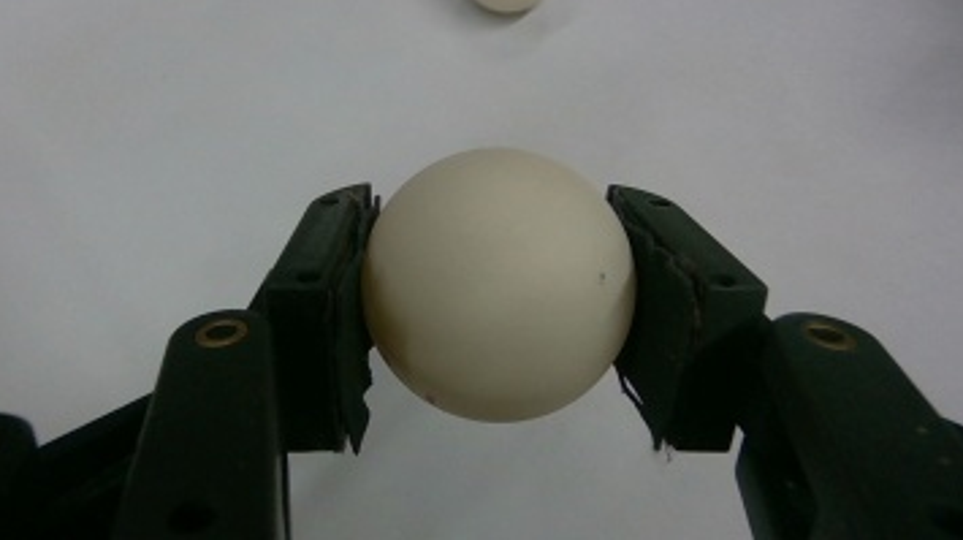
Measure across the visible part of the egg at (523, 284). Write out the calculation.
True size ~ 3.9 cm
Edges: (362, 284), (633, 284)
Size in the image = 633 - 362 = 271 px
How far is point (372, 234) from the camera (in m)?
0.09
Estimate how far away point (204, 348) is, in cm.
6.8
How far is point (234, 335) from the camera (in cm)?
7.1
